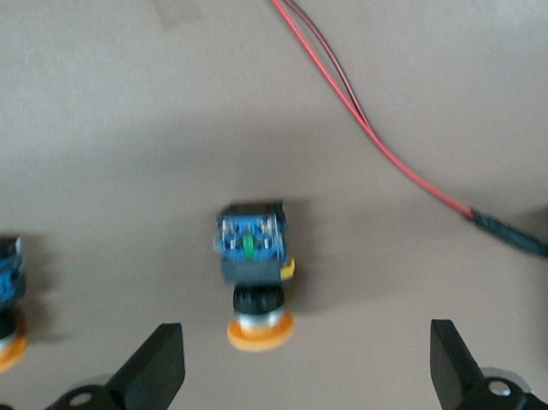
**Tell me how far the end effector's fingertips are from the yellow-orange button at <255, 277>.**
0.073 metres

